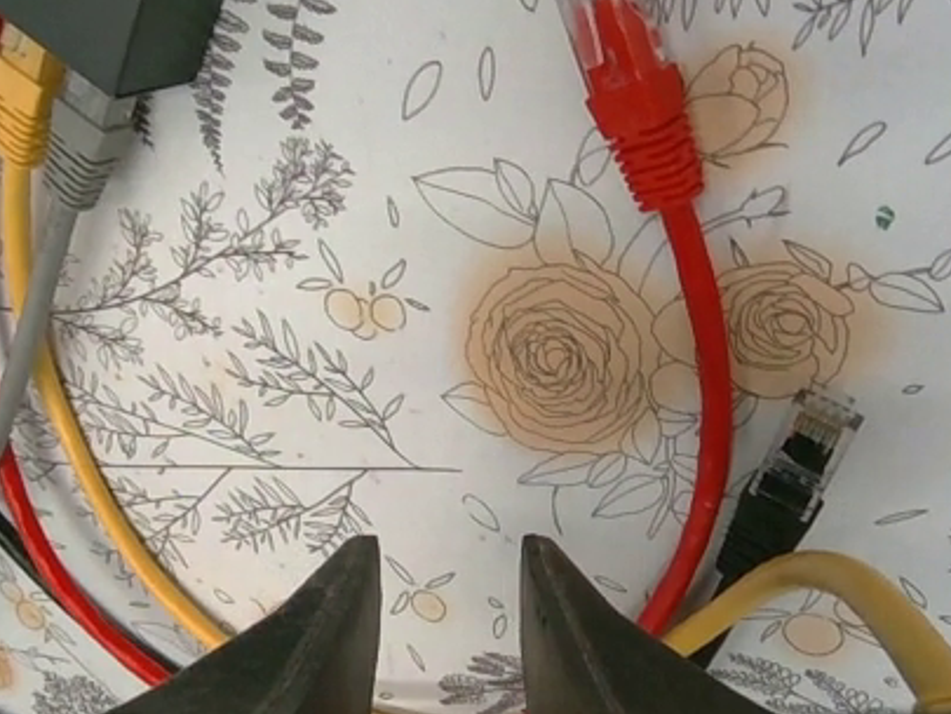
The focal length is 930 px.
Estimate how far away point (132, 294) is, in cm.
22.0
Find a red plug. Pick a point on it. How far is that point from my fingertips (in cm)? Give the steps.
Where the fingertips would meet: pixel (447, 557), depth ~ 14.9 cm
Red plug: pixel (635, 85), depth ~ 14.4 cm
Ahead = object depth - fingertip depth = 14.4 - 14.9 = -0.5 cm
Right of the fingertips ~ 2.9 cm
Down from the fingertips ~ -7.4 cm
Straight-line distance = sqrt(ahead**2 + right**2 + down**2) = sqrt((-0.5)**2 + 2.9**2 + (-7.4)**2) = 8.0 cm
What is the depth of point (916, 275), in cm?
15.1
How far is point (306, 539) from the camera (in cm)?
23.4
